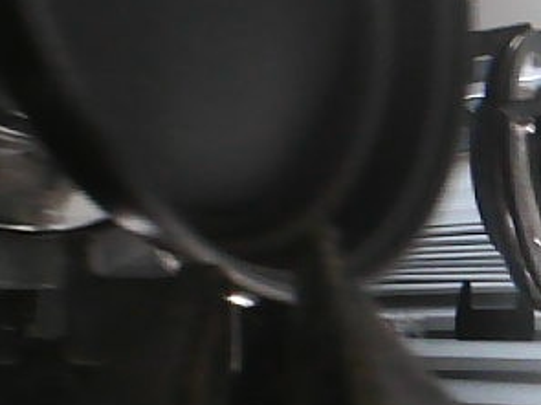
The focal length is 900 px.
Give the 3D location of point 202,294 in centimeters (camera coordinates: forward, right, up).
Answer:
(11.1, -0.8, -1.1)

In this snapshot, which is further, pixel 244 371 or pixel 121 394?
pixel 244 371

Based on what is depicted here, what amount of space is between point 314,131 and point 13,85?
99 millimetres

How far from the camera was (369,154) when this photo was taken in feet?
0.74

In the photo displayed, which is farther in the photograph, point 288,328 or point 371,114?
point 371,114

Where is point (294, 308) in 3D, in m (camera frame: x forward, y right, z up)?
(0.111, 0.003, -0.013)

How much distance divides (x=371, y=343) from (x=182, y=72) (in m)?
0.10

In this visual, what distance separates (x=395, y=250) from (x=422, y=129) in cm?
4.0

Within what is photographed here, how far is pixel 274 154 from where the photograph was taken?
8.19 inches

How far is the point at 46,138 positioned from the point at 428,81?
0.418 ft

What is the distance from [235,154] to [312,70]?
4.2cm

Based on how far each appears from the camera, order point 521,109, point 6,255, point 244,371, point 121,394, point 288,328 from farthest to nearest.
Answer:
1. point 521,109
2. point 6,255
3. point 244,371
4. point 288,328
5. point 121,394

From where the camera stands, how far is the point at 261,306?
17.3 cm

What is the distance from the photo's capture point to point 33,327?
225 mm

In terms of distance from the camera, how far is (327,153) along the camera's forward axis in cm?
22.1

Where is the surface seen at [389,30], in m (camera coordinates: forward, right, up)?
(0.247, 0.033, 0.048)

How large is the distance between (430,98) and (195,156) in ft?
0.26

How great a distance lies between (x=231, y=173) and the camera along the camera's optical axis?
19.5cm

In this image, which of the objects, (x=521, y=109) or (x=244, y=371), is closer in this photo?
(x=244, y=371)

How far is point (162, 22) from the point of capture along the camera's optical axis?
0.18 metres

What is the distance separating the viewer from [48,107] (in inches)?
5.29

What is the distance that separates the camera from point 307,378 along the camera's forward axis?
3.92 inches

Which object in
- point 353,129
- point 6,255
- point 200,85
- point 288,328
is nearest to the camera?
point 288,328
